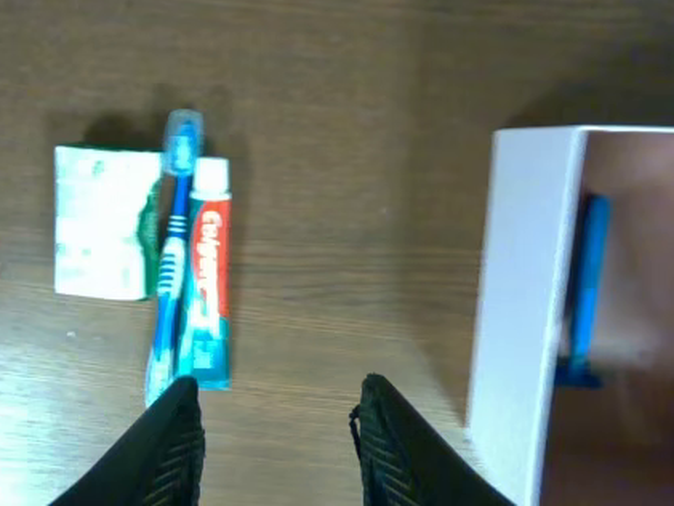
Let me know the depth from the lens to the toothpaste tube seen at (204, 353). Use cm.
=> 31.1 cm
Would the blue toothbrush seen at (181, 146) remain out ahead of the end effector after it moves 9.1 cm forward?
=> Yes
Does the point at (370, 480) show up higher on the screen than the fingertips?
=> No
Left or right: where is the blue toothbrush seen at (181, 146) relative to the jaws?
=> Left
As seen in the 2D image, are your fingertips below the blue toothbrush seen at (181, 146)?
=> Yes
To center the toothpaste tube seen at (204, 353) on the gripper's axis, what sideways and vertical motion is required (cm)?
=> 4.9 cm to the left / 13.6 cm down
